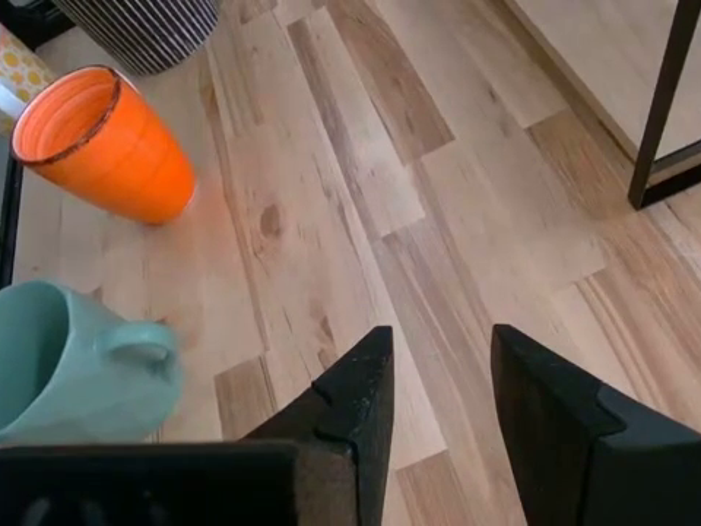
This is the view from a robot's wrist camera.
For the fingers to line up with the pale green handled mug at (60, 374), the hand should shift 0.180 meters to the left.
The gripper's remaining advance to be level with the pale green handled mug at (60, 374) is 0.103 meters.
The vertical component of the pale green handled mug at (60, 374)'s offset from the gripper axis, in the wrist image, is 0.077 meters down.
